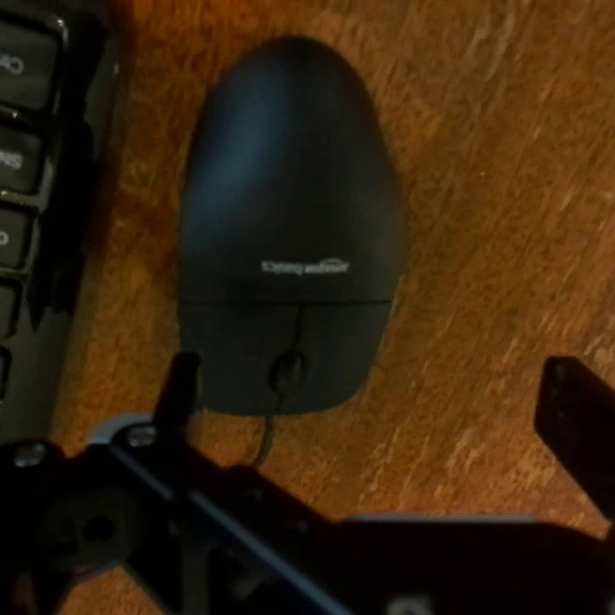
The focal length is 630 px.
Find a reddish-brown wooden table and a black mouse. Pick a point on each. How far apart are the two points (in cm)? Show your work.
Reddish-brown wooden table: at (553, 196), depth ≈ 19.4 cm
Black mouse: at (292, 196), depth ≈ 14.9 cm
Difference in the image plane ≈ 8.4 cm
Depth difference = 19.4 − 14.9 = 4.5 cm
Straight-line distance = √(difference in the image plane² + depth difference²) = √(8.4² + 4.5²) = 9.5 cm
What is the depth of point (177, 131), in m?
0.166
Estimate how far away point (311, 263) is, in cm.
15.4
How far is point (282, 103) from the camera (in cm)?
15.1
